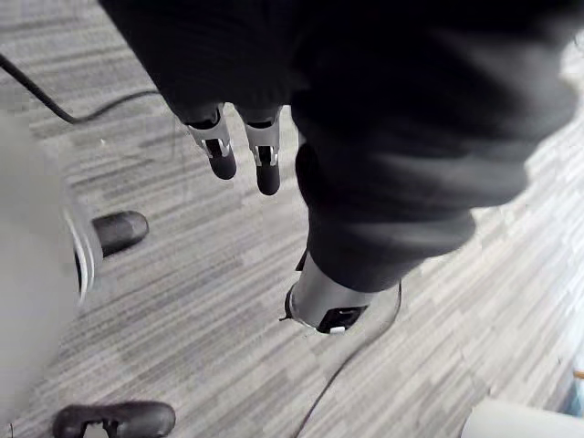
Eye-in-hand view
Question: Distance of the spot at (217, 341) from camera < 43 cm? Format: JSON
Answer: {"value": false}

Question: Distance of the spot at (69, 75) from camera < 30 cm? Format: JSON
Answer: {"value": false}

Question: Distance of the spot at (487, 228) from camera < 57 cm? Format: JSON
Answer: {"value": false}

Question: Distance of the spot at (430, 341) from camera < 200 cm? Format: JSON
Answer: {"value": true}

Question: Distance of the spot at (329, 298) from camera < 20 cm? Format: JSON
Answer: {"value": true}

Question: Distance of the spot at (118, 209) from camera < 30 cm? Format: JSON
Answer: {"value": false}

